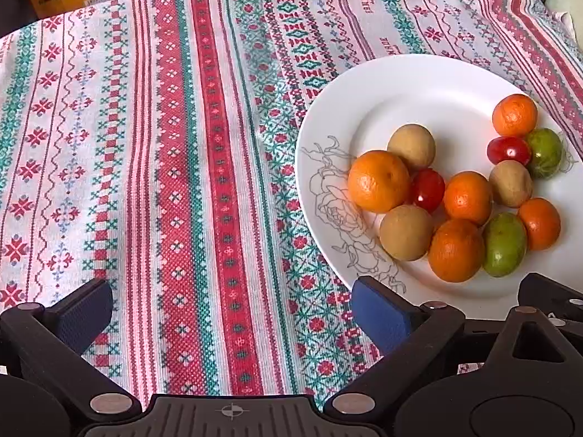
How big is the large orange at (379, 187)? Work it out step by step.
Real size ≈ 3.2 cm
Endpoints: (379, 150), (379, 212)
Apparent size = 212 - 150 = 62 px
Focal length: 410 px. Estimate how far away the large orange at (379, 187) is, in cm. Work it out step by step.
Distance = focal length * real size / apparent size = 410 * 3.2 / 62 = 21.2 cm
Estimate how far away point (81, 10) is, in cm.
30.3
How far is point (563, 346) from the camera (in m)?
0.064
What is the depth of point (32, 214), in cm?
22.8
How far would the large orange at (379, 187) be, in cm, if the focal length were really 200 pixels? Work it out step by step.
Distance = focal length * real size / apparent size = 200 * 3.2 / 62 = 10.3 cm
